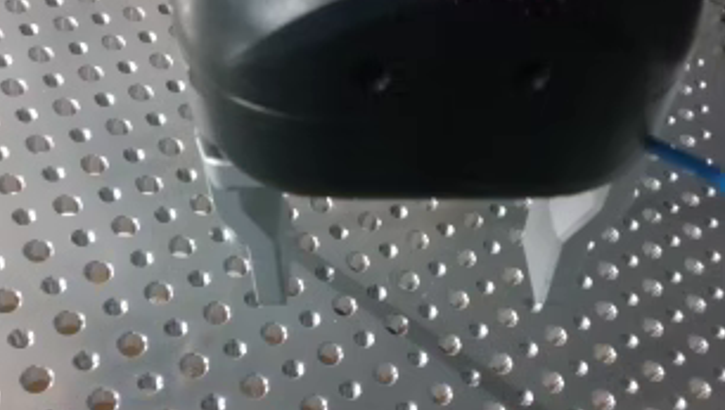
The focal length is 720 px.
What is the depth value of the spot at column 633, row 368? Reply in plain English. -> From the look of it, the spot at column 633, row 368 is 27.1 cm from the camera.
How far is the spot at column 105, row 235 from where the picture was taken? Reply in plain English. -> The camera sees the spot at column 105, row 235 at a depth of 24.3 cm.
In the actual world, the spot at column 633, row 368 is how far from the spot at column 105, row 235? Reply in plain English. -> The distance of the spot at column 633, row 368 from the spot at column 105, row 235 is about 19.9 cm.
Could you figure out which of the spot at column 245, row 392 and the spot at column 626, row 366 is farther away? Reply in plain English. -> Of the spot at column 245, row 392 and the spot at column 626, row 366, the one with the larger depth is the spot at column 626, row 366.
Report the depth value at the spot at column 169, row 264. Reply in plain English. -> The camera is separated from the spot at column 169, row 264 by 24.3 cm.
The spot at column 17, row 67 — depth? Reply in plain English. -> Relative to the camera, the spot at column 17, row 67 sits at a depth of 27.5 cm.
